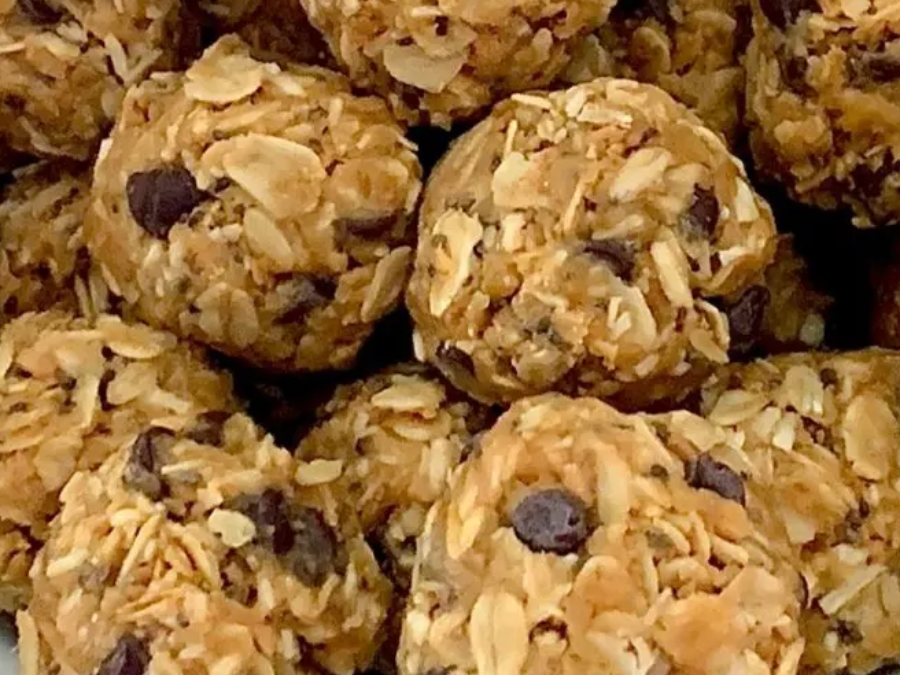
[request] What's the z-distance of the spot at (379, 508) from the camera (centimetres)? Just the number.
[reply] 24.2
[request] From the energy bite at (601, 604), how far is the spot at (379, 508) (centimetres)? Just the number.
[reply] 3.1
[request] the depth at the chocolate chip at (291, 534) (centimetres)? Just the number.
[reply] 23.1
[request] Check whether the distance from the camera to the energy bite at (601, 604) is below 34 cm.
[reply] yes
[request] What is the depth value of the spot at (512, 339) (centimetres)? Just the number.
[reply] 23.4
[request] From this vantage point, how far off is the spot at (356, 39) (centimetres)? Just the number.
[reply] 24.6
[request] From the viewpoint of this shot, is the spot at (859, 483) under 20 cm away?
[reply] no
